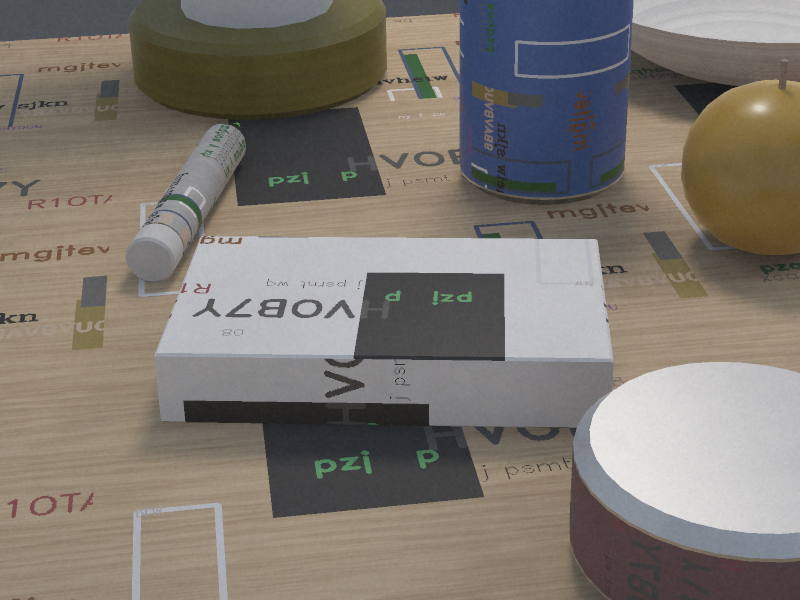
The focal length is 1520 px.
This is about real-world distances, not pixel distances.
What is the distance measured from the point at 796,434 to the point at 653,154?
26.6 cm

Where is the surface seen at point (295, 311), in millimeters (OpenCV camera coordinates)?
(-32, 4, 466)

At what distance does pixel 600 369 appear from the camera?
1.441ft

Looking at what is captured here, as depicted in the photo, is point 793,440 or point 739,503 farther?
point 793,440

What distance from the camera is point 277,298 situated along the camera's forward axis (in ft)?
1.556

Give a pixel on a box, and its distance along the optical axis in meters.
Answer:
(387, 332), 0.454 meters

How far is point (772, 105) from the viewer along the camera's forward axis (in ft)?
1.700

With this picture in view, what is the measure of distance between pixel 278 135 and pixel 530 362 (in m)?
0.252

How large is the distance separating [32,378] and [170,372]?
59 mm

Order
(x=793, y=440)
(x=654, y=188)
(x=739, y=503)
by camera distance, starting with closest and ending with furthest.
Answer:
(x=739, y=503) < (x=793, y=440) < (x=654, y=188)

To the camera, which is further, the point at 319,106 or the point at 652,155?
the point at 319,106

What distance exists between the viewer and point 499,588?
38.6cm

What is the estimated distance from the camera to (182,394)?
0.451 m

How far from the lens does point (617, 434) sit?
0.384 metres

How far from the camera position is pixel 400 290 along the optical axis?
477mm

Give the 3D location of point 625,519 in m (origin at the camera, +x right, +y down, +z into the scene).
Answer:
(0.053, 0.052, 0.359)

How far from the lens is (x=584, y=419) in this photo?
395 millimetres

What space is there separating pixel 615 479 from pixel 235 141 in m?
0.295
